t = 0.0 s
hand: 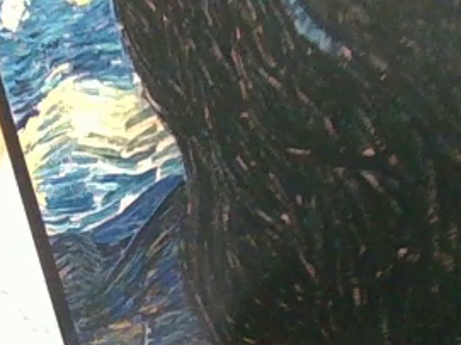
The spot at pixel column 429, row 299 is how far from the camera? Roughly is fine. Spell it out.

Nine centimetres

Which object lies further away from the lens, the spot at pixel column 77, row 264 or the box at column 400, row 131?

The spot at pixel column 77, row 264

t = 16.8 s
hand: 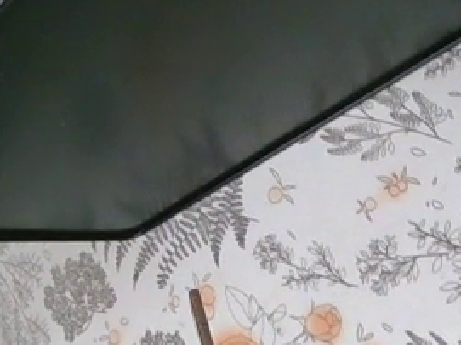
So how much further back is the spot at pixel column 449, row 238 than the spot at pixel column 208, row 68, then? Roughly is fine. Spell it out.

Four centimetres

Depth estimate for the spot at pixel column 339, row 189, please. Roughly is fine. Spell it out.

Thirty centimetres

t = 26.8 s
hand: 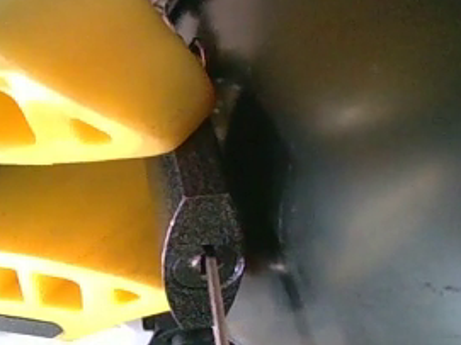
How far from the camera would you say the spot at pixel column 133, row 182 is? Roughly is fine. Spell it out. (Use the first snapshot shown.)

Twelve centimetres

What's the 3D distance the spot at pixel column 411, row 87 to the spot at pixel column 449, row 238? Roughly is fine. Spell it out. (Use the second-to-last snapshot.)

Seven centimetres

